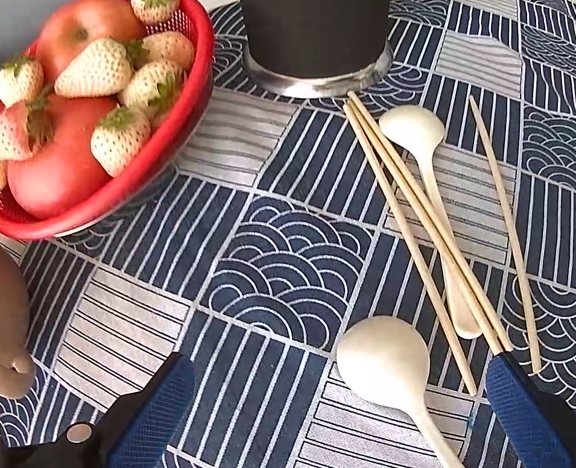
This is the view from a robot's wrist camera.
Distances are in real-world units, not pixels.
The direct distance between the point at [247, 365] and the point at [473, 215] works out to 14.8 cm.
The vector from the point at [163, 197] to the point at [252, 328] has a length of 10.2 cm.
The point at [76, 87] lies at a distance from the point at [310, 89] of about 15.4 cm.
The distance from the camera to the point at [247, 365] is 17.2 cm.
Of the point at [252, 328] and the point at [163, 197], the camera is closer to the point at [252, 328].
